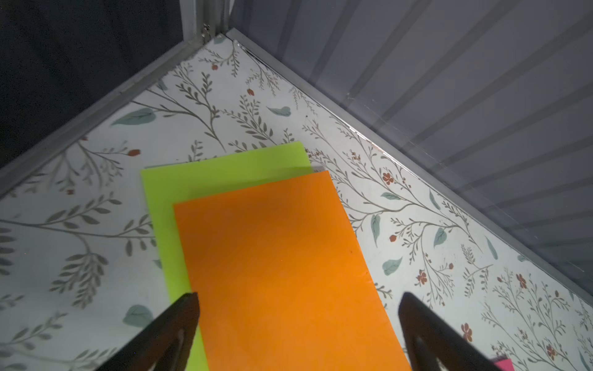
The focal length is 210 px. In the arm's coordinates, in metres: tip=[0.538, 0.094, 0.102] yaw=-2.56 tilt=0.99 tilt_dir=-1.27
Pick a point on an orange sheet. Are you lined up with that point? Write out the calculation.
Orange sheet: at (283, 273)
Going straight down, the gripper lands at: (256, 300)
Offset right in the picture ≈ 0.022 m
Offset up in the picture ≈ 0.018 m
Picture right, in the arm's axes = (cos(yaw), sin(yaw)) = (cos(-2.56), sin(-2.56)) = (-0.836, -0.549)
Picture up, in the arm's axes = (-sin(yaw), cos(yaw)) = (0.549, -0.836)
Move = offset right × picture right + offset up × picture up = 0.022 × (-0.836, -0.549) + 0.018 × (0.549, -0.836) = (-0.009, -0.027) m
Goal = tip + move = (0.538, 0.094) + (-0.009, -0.027) = (0.529, 0.067) m
Length of the move = √((-0.009)² + (-0.027)²) = 0.028 m
Lined up (within 0.02 m)? 0.028 ≥ 0.02, so no
